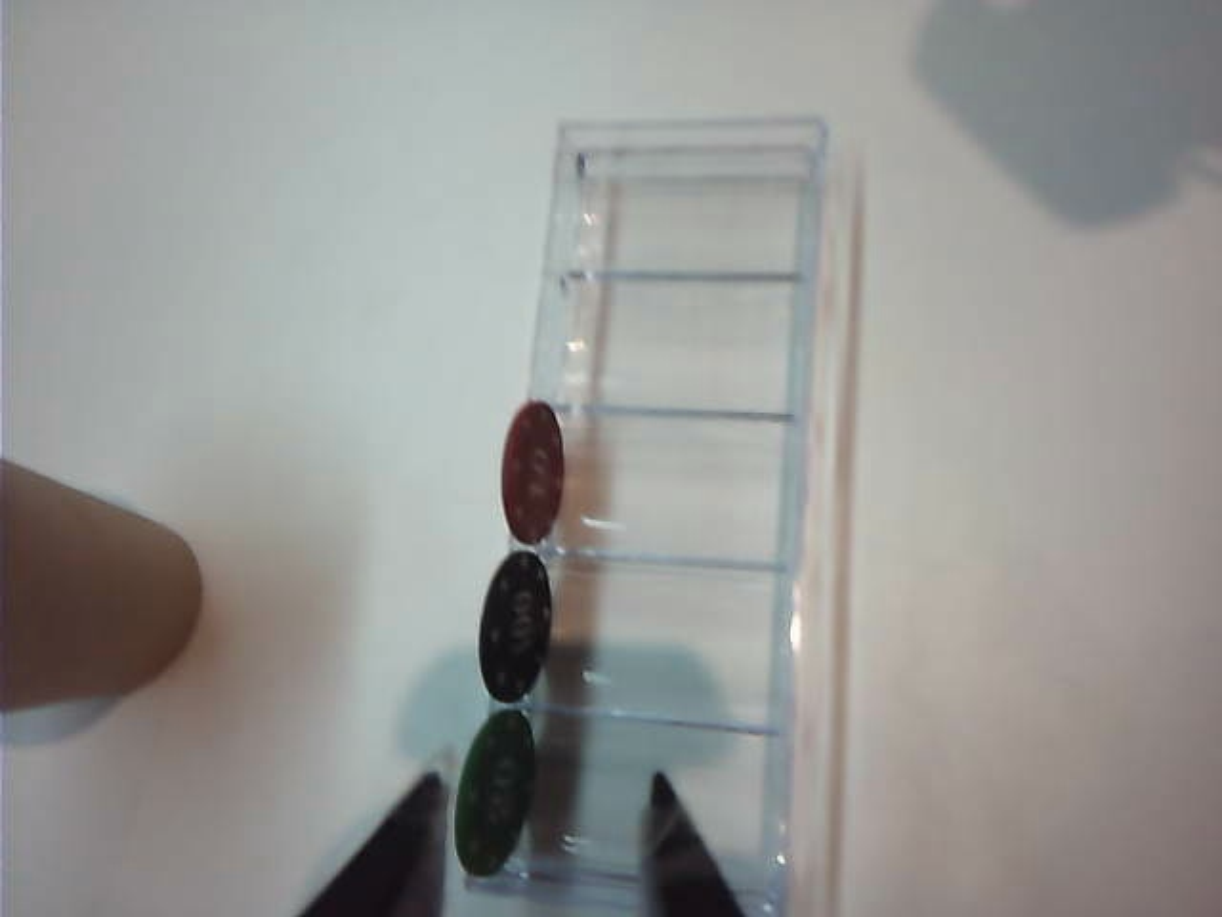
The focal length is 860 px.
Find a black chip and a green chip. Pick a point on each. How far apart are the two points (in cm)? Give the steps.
Black chip: pixel (514, 623), depth ≈ 21.6 cm
Green chip: pixel (497, 816), depth ≈ 20.9 cm
Offset in the image plane ≈ 4.5 cm
Depth offset = 21.6 − 20.9 = 0.7 cm
Straight-line distance = √(offset in the image plane² + depth offset²) = √(4.5² + 0.7²) = 4.6 cm
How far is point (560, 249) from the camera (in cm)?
26.7
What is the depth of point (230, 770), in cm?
24.6
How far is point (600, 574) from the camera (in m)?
0.242
